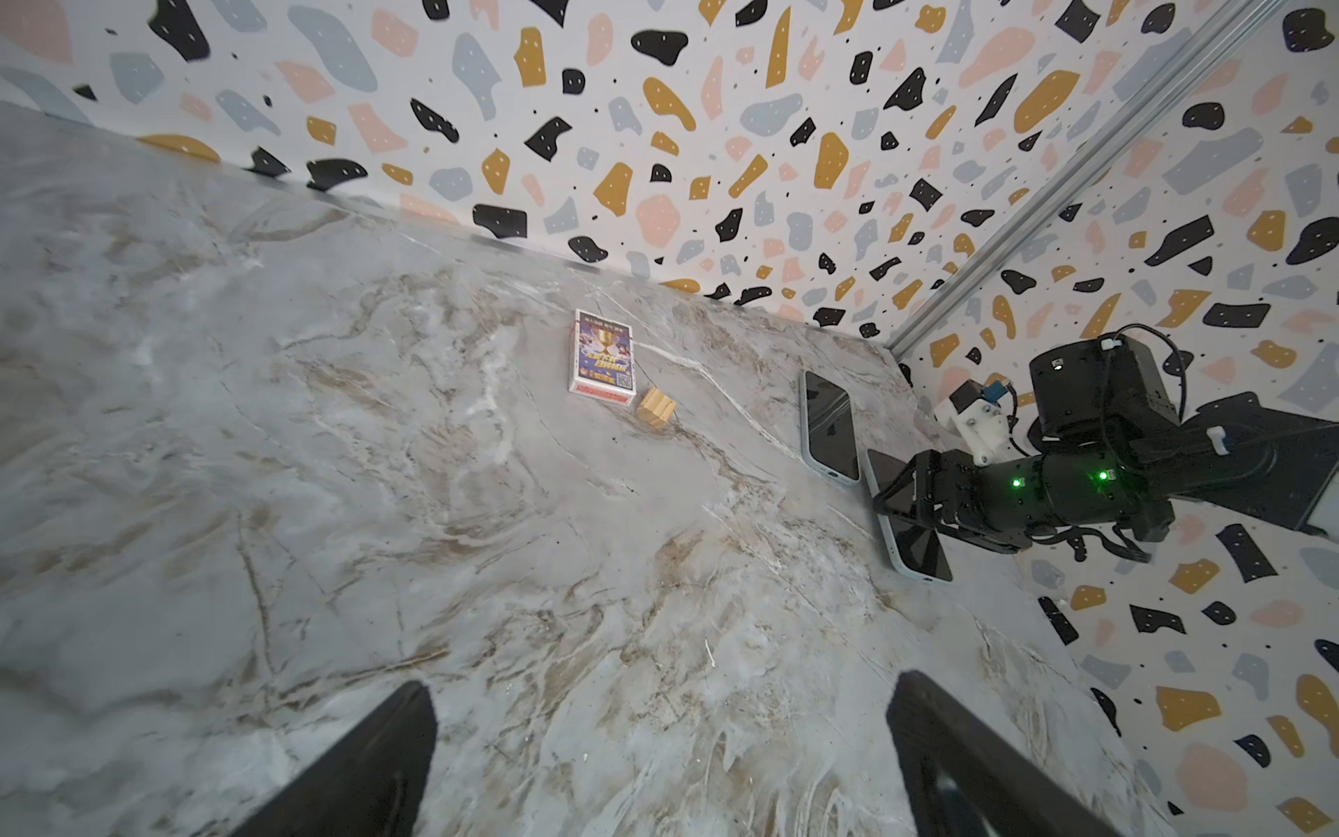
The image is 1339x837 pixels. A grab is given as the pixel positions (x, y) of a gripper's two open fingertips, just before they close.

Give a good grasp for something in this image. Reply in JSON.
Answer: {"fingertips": [[559, 350], [637, 372]]}

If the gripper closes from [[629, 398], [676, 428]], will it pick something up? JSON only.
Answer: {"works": false, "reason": "blocked"}

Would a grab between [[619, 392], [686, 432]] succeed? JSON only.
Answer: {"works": false, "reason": "blocked"}

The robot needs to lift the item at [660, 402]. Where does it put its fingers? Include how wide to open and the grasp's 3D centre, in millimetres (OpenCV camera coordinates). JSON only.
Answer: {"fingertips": [[651, 444], [671, 390]], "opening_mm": 76, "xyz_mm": [1, -23, 455]}

